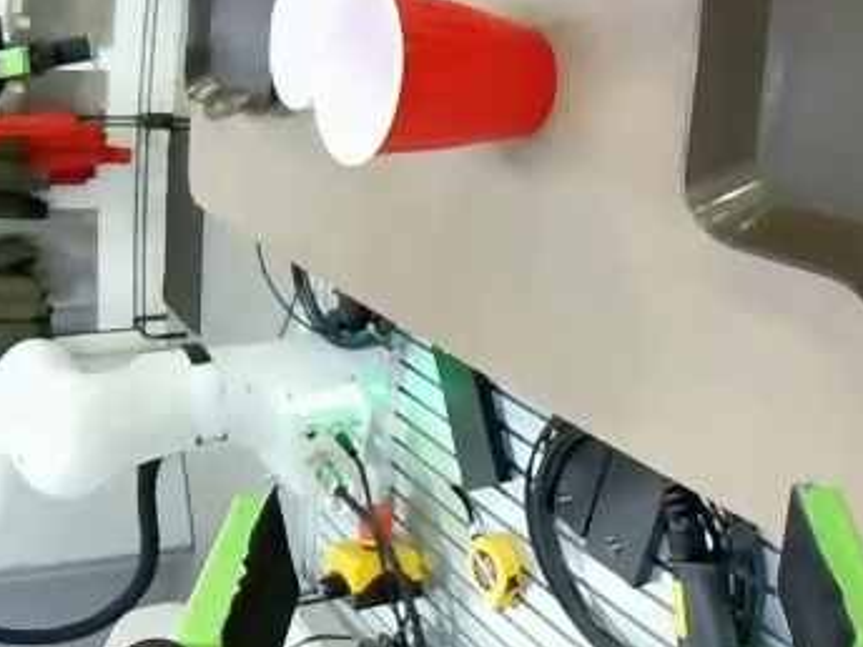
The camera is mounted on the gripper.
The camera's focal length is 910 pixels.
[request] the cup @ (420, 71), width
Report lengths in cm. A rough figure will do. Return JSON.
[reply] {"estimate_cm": 8}
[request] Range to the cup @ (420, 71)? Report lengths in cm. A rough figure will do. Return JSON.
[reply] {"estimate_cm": 42}
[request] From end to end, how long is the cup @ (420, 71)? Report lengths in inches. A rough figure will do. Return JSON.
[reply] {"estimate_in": 5}
